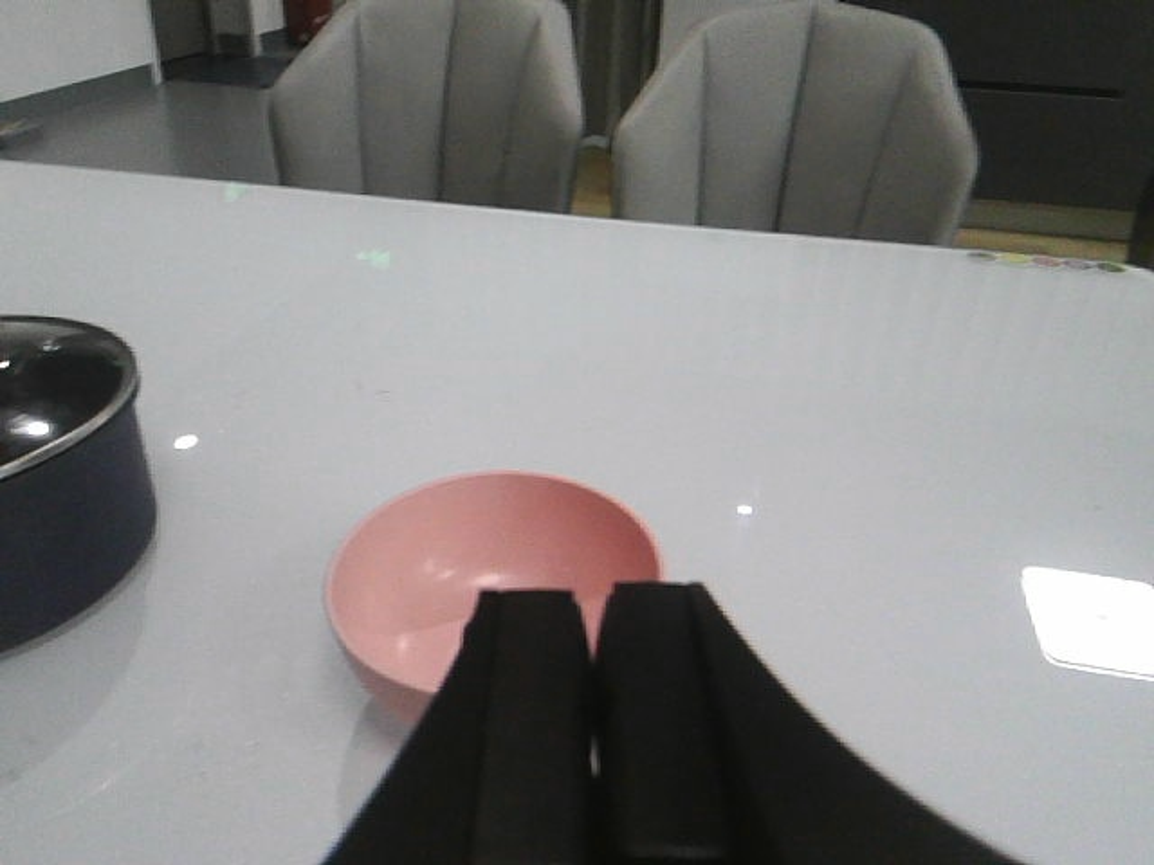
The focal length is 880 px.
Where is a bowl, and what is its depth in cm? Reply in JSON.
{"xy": [410, 572], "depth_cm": 38.7}
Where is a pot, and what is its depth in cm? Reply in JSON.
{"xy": [78, 503], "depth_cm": 38.2}
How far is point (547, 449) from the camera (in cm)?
52.9
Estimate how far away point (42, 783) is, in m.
0.330
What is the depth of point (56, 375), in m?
0.430
